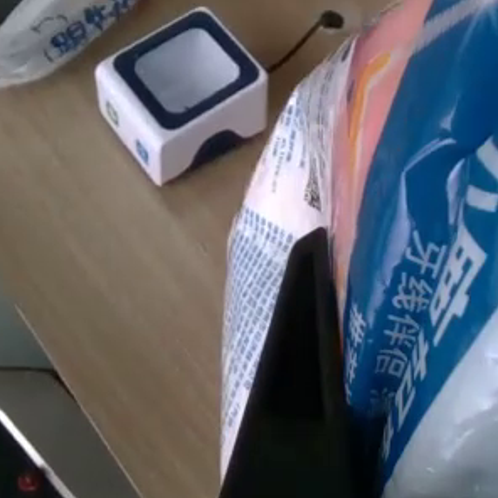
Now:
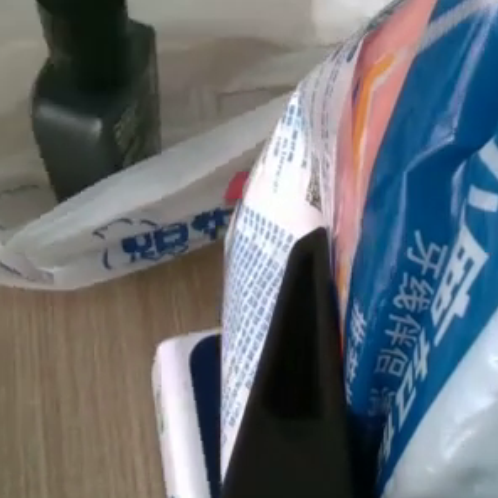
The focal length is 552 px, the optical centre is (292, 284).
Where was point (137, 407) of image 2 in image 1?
[106, 137]
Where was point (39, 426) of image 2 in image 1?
[58, 160]
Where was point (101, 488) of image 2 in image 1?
[106, 175]
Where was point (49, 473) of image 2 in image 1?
[75, 177]
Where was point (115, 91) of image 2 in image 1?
out of view
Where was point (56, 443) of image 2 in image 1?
[71, 164]
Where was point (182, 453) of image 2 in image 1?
[136, 112]
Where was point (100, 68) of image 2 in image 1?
out of view
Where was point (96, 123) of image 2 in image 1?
out of view
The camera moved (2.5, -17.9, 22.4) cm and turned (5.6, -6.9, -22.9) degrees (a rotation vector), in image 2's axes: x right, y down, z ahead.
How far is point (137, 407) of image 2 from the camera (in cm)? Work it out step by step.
Match in image 1: (106, 137)
Lens distortion: small
Corrected for the turn = (106, 137) rotated by (-5.6, 6.9, 22.9) degrees = (237, 151)
Parallax in y = 151 - 407 = -256 px
Pixels from centre = 151 - 284 = -133 px
Depth = (focal length × move down - pixels from centre × move ahead) / parallax = (552 × (-17.9) - (-133) × 22.4) / (-256) = (-9880.8 - (-2979.2)) / (-256) = -6901.6 / (-256) = 27.0 cm
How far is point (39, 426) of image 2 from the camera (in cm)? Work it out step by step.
Match in image 1: (58, 160)
Lens distortion: small
Corrected for the turn = (58, 160) rotated by (-5.6, 6.9, 22.9) degrees = (187, 154)
Parallax in y = 154 - 426 = -272 px
Pixels from centre = 154 - 284 = -130 px
Depth = (focal length × move down - pixels from centre × move ahead) / parallax = (552 × (-17.9) - (-130) × 22.4) / (-272) = (-9880.8 - (-2912)) / (-272) = -6968.8 / (-272) = 25.6 cm
